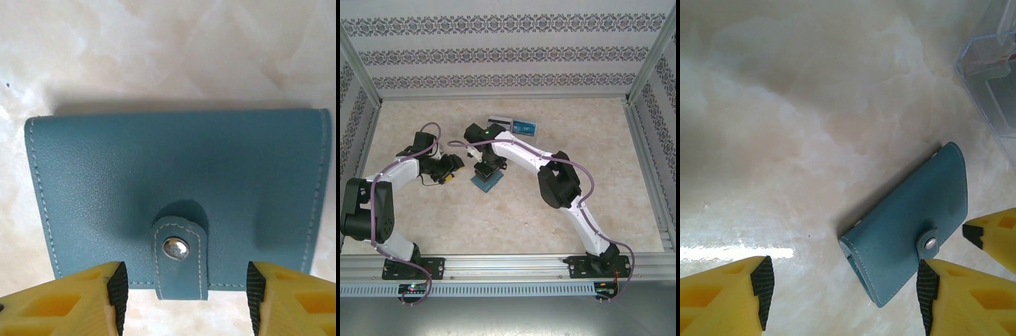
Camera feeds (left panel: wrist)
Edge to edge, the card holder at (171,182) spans 10 cm.
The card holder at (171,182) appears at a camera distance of 10 cm.
